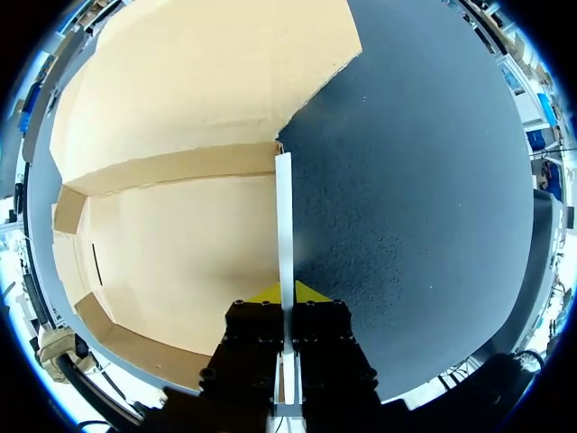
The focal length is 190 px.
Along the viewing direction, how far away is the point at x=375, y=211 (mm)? About 105mm from the camera.
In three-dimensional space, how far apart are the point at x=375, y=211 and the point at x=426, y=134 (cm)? That's roughly 7.3cm.
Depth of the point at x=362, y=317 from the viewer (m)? It's roughly 0.110m from the lens.
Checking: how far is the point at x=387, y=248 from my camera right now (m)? The point at x=387, y=248 sits about 0.106m away.
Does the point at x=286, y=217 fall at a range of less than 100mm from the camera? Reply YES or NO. YES
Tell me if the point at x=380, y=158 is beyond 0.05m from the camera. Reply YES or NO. YES
